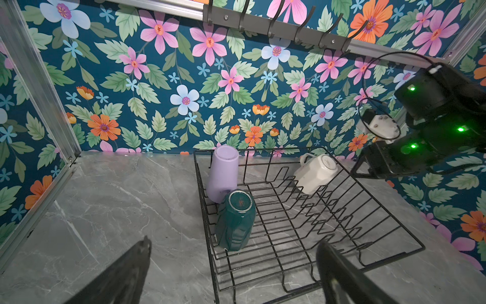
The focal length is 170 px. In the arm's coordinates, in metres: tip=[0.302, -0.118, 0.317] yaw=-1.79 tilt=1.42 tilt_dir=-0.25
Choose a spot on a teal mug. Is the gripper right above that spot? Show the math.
Teal mug: at (237, 210)
Going straight down, the gripper lands: below the image
Gap right in the image ≈ 0.042 m
Gap up in the image ≈ 0.154 m
Image right, in the arm's axes = (cos(yaw), sin(yaw)) = (cos(-1.79), sin(-1.79)) = (-0.217, -0.976)
Image up, in the arm's axes = (-sin(yaw), cos(yaw)) = (0.976, -0.217)
Move = gap right * image right + gap up * image up = 0.042 * (-0.217, -0.976) + 0.154 * (0.976, -0.217) = (0.141, -0.074) m
New position = tip + move = (0.302, -0.118) + (0.141, -0.074) = (0.443, -0.192) m
Distance to move = sqrt(0.141^2 + (-0.074)^2) = 0.159 m
Lined up (within 0.02 m)? 0.159 >= 0.02, so no
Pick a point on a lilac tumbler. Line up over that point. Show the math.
Lilac tumbler: at (223, 173)
Going straight down, the gripper lands: below the image
Gap right in the image ≈ 0.013 m
Gap up in the image ≈ 0.248 m
Image right, in the arm's axes = (cos(yaw), sin(yaw)) = (cos(-1.79), sin(-1.79)) = (-0.217, -0.976)
Image up, in the arm's axes = (-sin(yaw), cos(yaw)) = (0.976, -0.217)
Move = gap right * image right + gap up * image up = 0.013 * (-0.217, -0.976) + 0.248 * (0.976, -0.217) = (0.239, -0.067) m
New position = tip + move = (0.302, -0.118) + (0.239, -0.067) = (0.541, -0.185) m
Distance to move = sqrt(0.239^2 + (-0.067)^2) = 0.248 m
Lined up to begin with (within 0.02 m)? 0.248 >= 0.02, so no
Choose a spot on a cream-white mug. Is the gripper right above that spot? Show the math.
Cream-white mug: at (318, 170)
Going straight down, the gripper lands: below the image
Gap right in the image ≈ 0.272 m
Gap up in the image ≈ 0.301 m
Image right, in the arm's axes = (cos(yaw), sin(yaw)) = (cos(-1.79), sin(-1.79)) = (-0.217, -0.976)
Image up, in the arm's axes = (-sin(yaw), cos(yaw)) = (0.976, -0.217)
Move = gap right * image right + gap up * image up = 0.272 * (-0.217, -0.976) + 0.301 * (0.976, -0.217) = (0.235, -0.331) m
New position = tip + move = (0.302, -0.118) + (0.235, -0.331) = (0.537, -0.449) m
Distance to move = sqrt(0.235^2 + (-0.331)^2) = 0.406 m
Lined up (within 0.02 m)? 0.406 >= 0.02, so no
